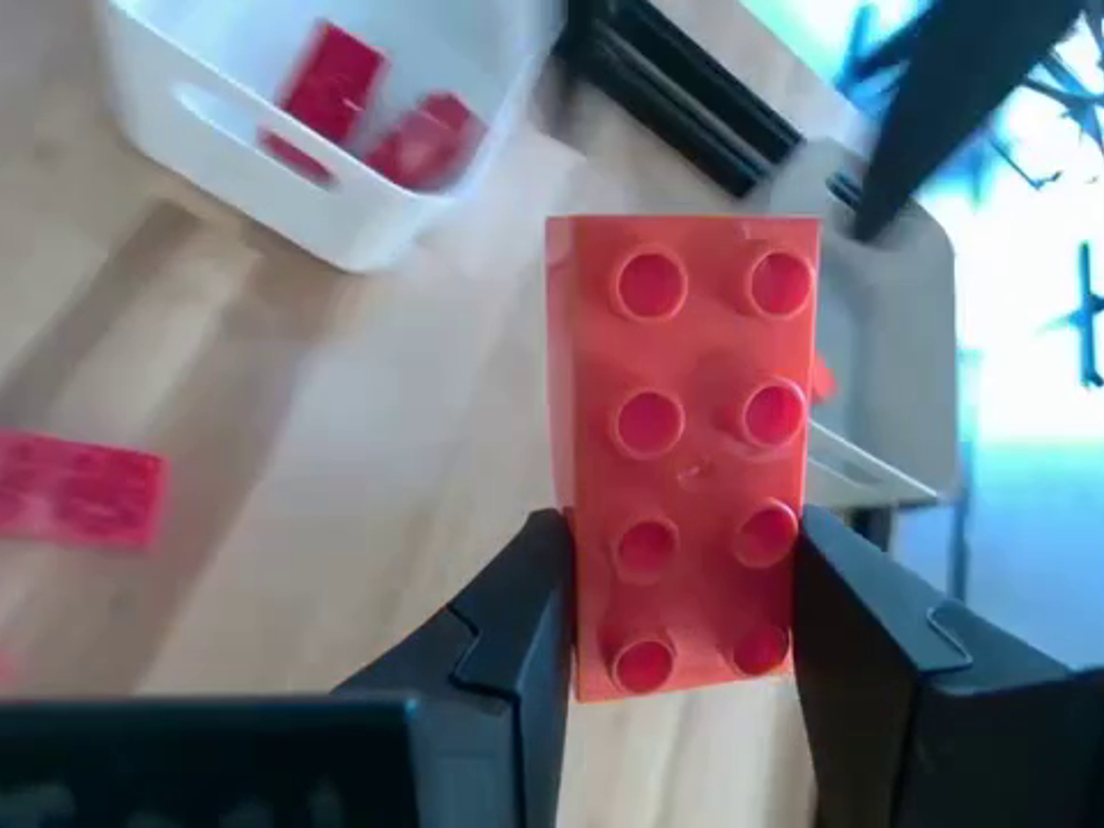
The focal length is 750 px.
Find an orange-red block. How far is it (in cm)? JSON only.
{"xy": [684, 481], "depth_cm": 9.4}
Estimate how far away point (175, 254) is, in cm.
29.5
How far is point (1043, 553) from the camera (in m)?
2.191
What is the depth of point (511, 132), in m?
0.411
